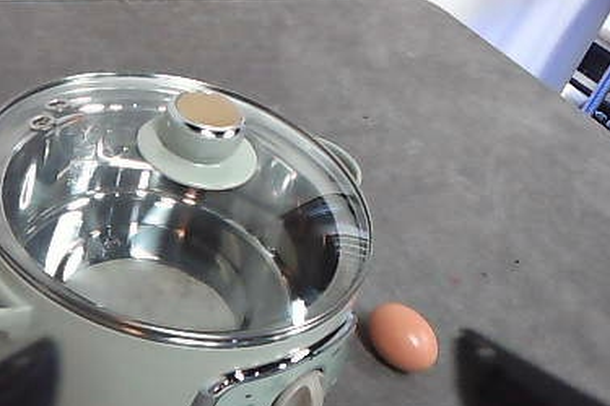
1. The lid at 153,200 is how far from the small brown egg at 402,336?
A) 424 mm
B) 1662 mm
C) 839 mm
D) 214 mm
D
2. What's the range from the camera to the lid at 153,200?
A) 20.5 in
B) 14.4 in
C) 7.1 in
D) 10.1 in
A
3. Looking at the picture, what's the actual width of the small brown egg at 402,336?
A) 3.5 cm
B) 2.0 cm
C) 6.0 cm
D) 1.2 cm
C
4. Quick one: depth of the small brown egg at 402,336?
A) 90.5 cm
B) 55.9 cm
B
